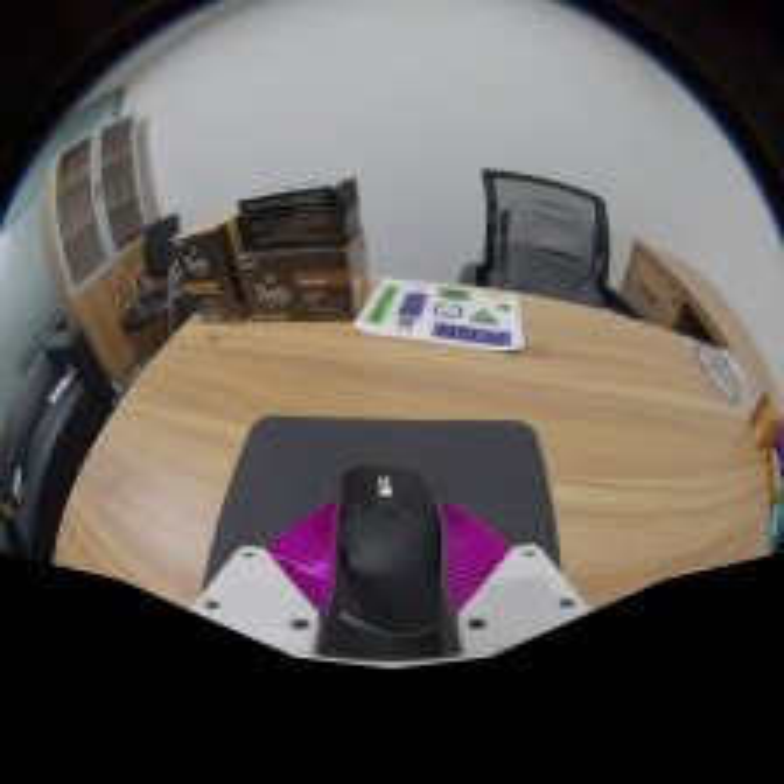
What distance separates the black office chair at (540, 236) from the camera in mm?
654
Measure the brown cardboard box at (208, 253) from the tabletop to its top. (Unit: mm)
149
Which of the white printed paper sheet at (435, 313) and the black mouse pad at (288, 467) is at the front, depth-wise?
black mouse pad
